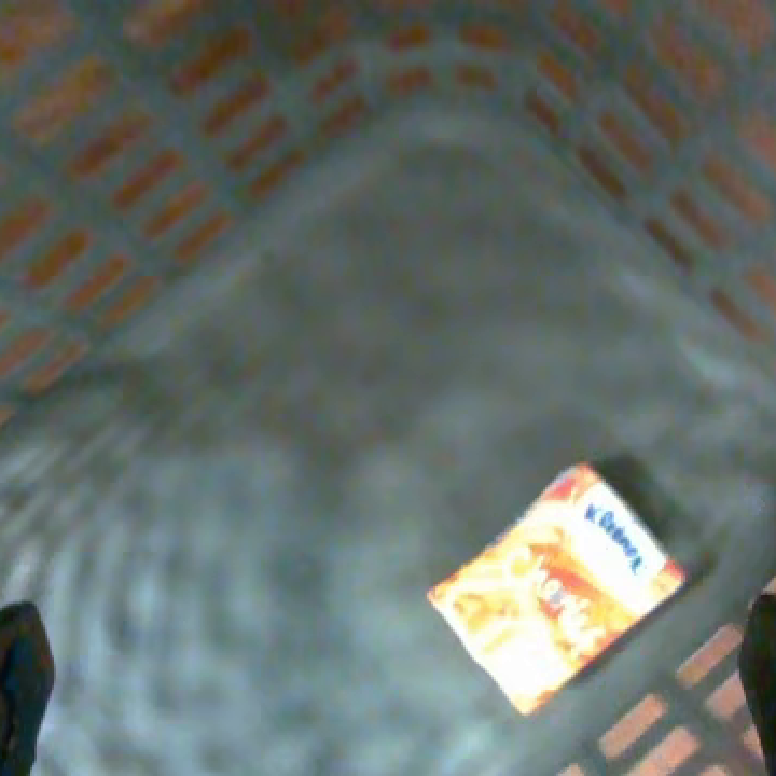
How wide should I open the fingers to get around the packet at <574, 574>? About 0.052 m
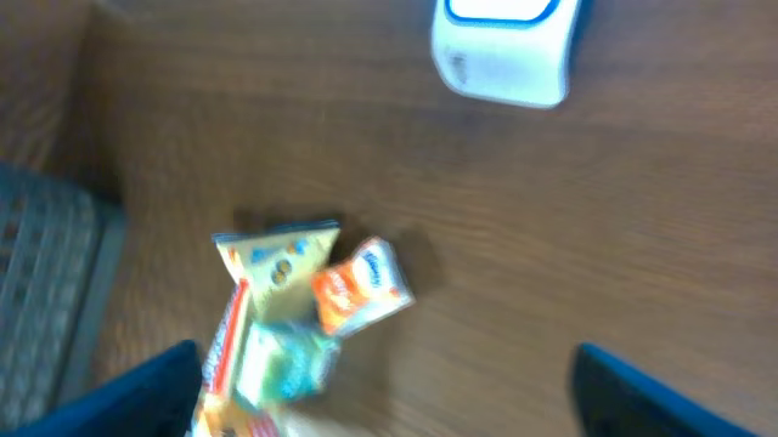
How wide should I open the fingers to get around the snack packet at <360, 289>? About 0.071 m
